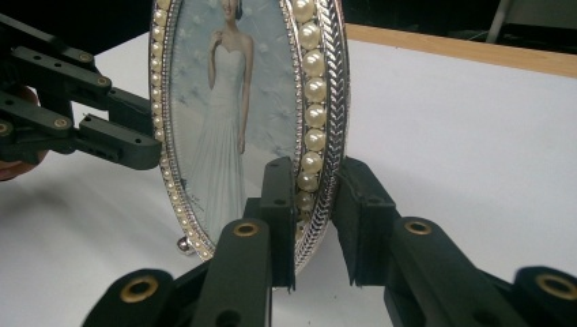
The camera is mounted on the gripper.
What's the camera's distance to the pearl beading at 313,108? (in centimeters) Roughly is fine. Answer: About 9 cm.
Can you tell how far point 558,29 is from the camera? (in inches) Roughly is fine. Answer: About 49 in.
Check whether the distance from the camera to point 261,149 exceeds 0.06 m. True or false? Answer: True.
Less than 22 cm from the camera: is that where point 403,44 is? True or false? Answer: False.
